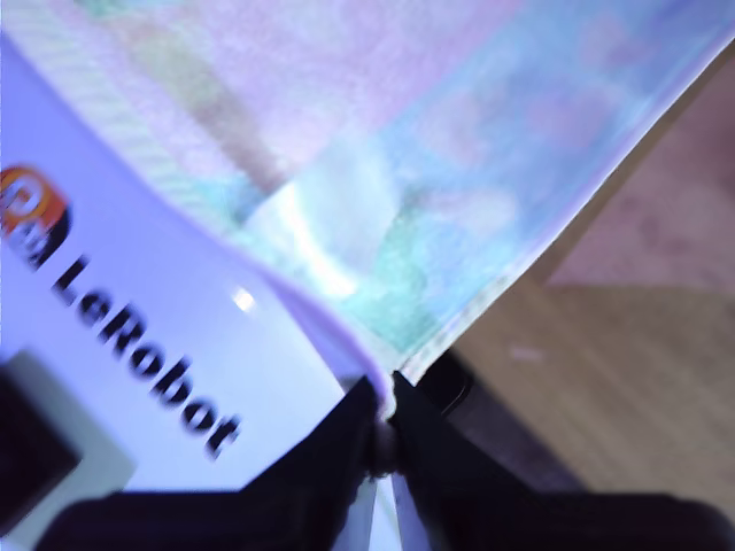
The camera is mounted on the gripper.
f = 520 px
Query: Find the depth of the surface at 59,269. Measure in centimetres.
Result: That's 24.1cm.
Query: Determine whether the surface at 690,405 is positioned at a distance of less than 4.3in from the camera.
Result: no
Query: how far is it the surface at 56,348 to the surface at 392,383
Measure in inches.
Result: 7.5in or so.
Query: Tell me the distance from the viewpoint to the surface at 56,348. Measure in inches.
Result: I'd say 9.4in.
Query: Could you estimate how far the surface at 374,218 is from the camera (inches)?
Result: Depth: 8.1in.
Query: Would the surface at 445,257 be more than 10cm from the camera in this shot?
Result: yes
